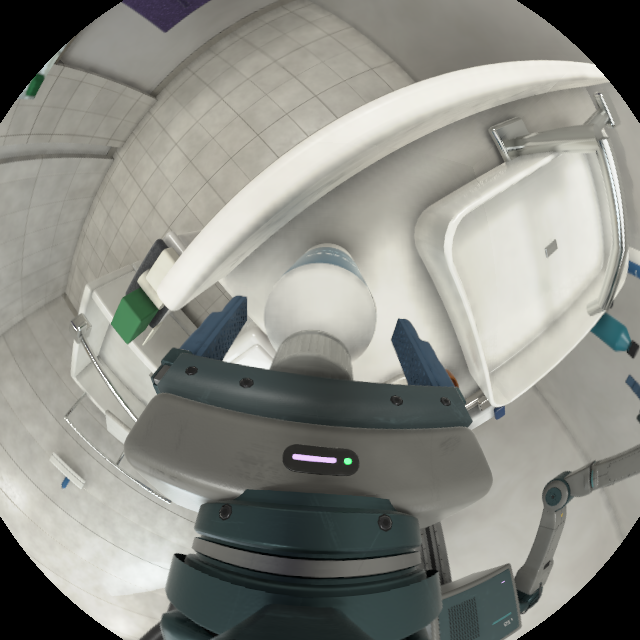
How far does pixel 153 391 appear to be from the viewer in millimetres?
1424

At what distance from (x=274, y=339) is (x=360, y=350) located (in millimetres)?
49

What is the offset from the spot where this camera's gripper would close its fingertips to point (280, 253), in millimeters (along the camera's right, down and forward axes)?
(-52, -84, 113)

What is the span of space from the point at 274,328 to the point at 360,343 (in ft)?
0.155

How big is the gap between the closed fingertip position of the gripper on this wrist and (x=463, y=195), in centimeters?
20.8

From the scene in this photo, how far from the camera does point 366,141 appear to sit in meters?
0.107

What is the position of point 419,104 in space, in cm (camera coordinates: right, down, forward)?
(6.4, -13.9, 8.8)

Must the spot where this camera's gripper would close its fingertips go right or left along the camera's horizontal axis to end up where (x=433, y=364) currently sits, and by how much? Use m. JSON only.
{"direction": "right", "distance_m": 0.061}

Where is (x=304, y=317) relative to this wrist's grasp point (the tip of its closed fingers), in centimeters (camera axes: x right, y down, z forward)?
(-0.9, 0.0, -5.8)

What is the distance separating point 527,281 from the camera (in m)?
0.263

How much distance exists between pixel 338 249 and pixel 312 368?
165mm

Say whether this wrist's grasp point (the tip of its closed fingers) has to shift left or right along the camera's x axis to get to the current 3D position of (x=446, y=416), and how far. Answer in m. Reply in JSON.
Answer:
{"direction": "right", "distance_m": 0.042}

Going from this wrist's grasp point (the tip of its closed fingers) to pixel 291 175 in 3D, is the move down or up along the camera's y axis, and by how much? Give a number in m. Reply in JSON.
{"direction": "up", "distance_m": 0.087}

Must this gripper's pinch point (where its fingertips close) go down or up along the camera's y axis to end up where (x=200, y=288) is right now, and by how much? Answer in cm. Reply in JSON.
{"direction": "up", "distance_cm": 2.6}

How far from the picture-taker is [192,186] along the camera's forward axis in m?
0.945

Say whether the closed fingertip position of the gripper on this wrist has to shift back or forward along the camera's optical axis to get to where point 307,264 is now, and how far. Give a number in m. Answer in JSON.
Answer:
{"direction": "back", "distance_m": 0.032}

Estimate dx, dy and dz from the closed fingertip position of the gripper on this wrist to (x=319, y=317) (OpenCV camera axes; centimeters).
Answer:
(-0.2, 0.0, -5.9)

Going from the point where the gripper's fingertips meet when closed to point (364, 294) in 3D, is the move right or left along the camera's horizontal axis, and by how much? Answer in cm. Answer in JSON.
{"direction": "right", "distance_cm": 2.4}

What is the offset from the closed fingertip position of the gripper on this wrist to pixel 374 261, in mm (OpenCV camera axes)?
(68, -74, 113)

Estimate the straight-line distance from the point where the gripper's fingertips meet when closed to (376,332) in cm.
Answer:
18.0
